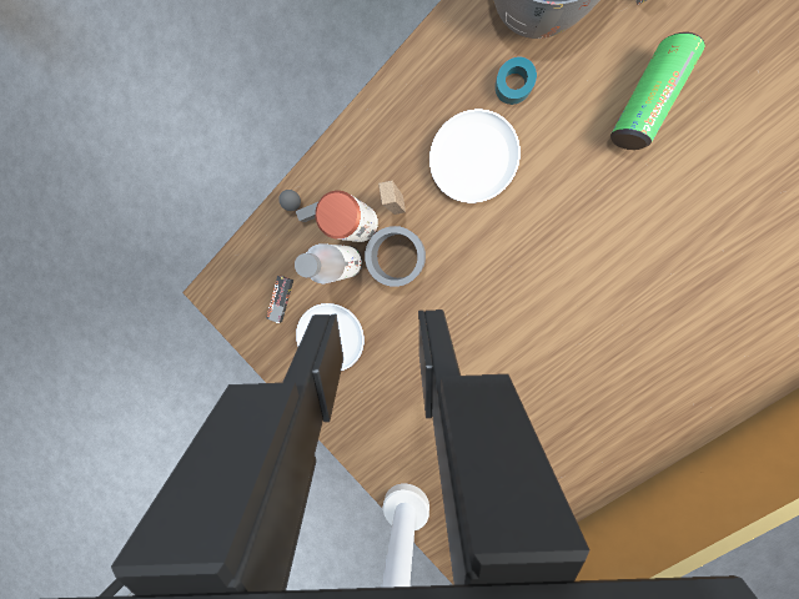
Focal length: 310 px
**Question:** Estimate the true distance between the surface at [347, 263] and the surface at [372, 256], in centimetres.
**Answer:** 6.3

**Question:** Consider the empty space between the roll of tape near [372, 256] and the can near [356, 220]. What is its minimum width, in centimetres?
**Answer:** 0.9

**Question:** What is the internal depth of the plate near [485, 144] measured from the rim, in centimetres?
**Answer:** 1.3

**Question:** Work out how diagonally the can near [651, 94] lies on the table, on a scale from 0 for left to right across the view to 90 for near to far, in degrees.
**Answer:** 66

